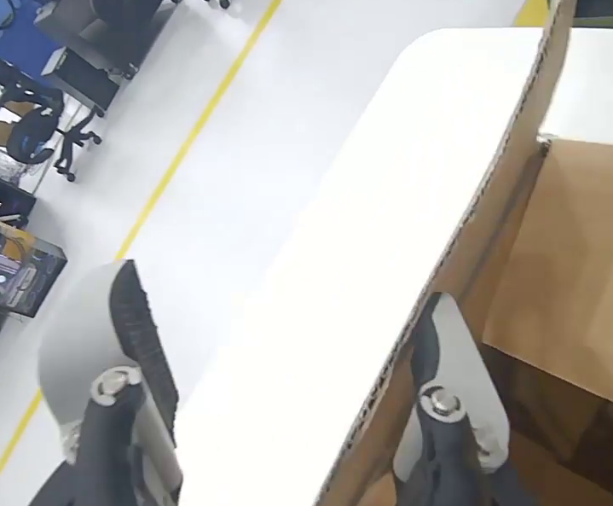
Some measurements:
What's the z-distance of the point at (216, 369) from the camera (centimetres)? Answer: 53.2
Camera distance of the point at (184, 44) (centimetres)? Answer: 288.9
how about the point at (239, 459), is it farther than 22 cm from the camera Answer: yes
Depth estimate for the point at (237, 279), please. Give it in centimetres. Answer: 152.8
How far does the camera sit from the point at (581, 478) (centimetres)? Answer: 27.1
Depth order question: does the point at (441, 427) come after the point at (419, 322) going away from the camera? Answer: no
